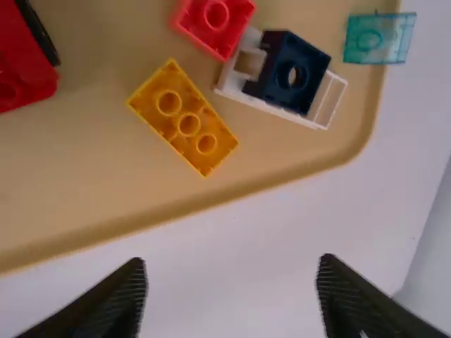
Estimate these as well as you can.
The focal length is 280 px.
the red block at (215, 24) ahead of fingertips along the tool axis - 8.9 centimeters
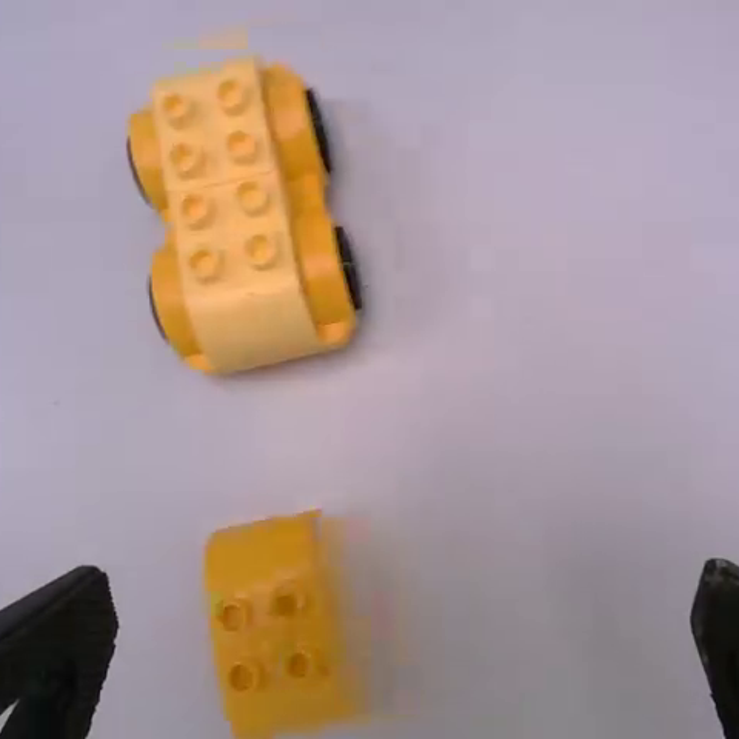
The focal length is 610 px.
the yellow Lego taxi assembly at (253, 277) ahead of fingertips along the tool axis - 8.8 centimeters
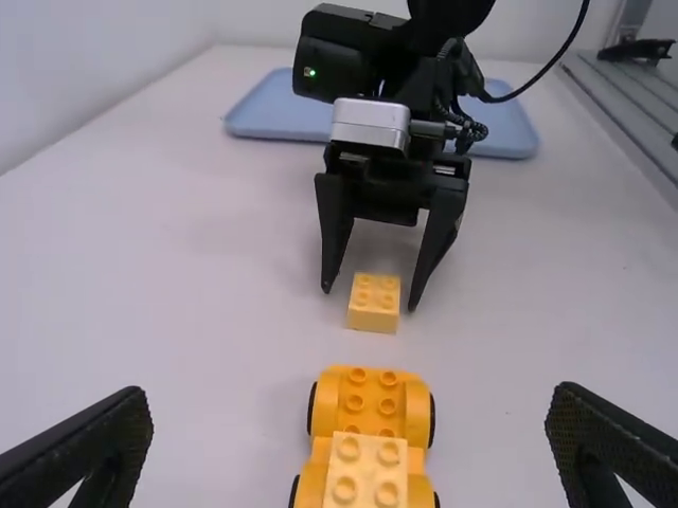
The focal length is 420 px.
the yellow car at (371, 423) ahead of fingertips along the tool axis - 7.2 centimeters
